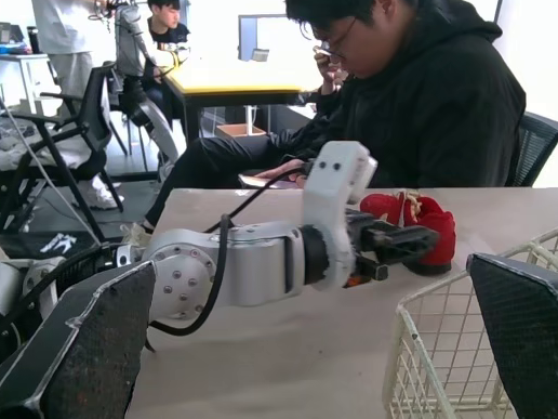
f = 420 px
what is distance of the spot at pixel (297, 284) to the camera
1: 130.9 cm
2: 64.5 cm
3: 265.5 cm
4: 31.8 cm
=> 4: 31.8 cm
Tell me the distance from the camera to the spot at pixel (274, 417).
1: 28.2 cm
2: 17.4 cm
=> 1: 28.2 cm
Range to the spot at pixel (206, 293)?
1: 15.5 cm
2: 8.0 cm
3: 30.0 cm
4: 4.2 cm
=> 3: 30.0 cm
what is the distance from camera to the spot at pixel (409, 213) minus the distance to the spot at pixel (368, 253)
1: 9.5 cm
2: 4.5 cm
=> 1: 9.5 cm
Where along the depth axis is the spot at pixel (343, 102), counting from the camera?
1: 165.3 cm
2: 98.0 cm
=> 2: 98.0 cm
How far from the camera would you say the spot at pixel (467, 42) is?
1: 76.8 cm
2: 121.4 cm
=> 1: 76.8 cm
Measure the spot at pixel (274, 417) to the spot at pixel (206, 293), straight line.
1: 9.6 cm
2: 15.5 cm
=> 1: 9.6 cm
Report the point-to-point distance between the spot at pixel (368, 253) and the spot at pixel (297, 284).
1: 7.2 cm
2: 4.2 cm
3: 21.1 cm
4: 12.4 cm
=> 1: 7.2 cm
